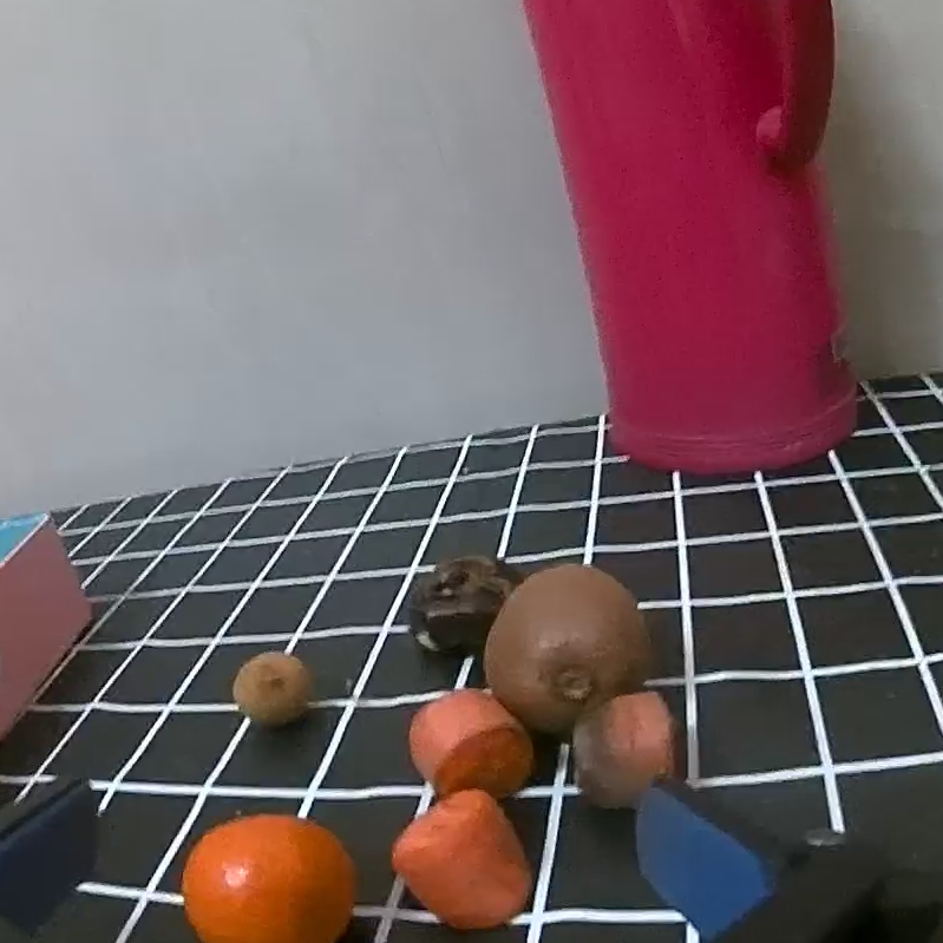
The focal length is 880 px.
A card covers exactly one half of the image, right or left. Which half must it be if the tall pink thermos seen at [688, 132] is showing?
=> Left.
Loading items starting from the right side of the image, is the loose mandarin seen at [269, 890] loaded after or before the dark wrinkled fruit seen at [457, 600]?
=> After.
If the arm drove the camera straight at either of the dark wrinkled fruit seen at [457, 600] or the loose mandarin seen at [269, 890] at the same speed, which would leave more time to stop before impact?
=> The dark wrinkled fruit.
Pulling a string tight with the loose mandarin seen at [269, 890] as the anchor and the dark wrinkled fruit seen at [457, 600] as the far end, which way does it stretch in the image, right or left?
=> Right.
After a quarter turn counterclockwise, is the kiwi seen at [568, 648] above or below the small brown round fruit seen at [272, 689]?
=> Above.
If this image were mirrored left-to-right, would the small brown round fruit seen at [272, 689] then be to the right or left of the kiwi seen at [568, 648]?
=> Right.
